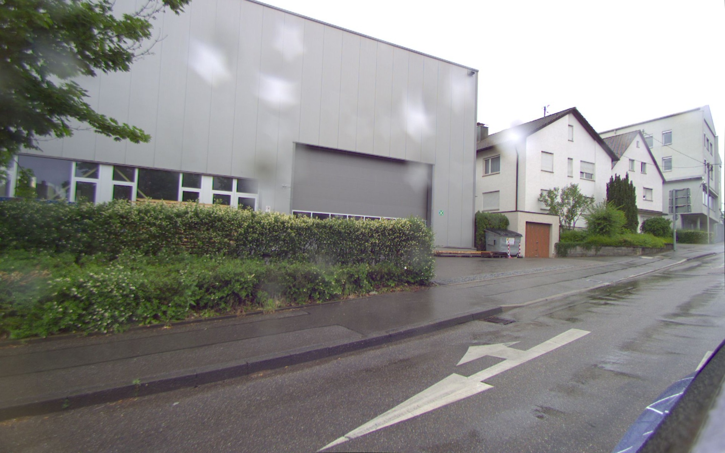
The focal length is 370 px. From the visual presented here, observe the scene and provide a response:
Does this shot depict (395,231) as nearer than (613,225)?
Yes

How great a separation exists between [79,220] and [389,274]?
6.00 metres

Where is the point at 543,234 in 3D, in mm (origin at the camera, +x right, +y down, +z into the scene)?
(11790, 754, 23726)

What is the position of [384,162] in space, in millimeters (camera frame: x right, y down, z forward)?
(1452, -3111, 20267)

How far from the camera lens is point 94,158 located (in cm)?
1431

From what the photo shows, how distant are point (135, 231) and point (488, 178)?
90.3ft

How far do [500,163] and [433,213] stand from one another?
1161cm

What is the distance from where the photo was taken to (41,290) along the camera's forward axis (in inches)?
193

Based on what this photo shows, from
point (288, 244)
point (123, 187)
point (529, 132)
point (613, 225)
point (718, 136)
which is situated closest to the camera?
point (288, 244)

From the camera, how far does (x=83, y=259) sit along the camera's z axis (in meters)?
6.13

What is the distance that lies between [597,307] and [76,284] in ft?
84.0

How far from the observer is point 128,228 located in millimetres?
6796

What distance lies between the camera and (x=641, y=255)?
20.2 metres

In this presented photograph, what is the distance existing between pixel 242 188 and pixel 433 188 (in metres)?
10.4

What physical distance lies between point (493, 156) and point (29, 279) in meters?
29.5

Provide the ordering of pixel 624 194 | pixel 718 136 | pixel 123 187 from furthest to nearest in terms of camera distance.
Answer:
pixel 718 136
pixel 624 194
pixel 123 187

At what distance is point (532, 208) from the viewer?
26641mm

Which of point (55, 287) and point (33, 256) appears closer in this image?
point (55, 287)

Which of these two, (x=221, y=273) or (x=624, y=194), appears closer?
(x=221, y=273)

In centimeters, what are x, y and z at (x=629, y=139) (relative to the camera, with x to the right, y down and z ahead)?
(2932, -863, 4046)

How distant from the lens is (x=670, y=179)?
4673cm

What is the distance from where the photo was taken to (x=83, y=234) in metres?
6.49

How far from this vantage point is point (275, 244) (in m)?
7.75
